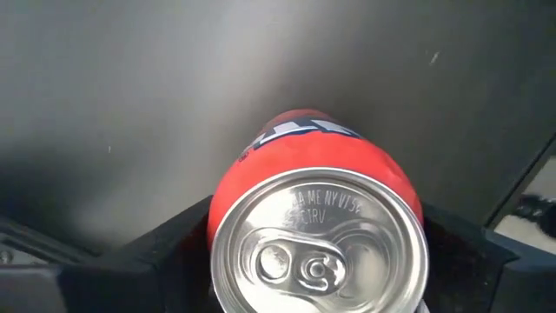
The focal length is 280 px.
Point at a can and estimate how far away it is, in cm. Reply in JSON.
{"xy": [317, 243], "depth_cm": 6.5}
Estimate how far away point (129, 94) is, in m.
0.188
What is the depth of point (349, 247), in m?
0.066
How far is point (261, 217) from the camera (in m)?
0.066
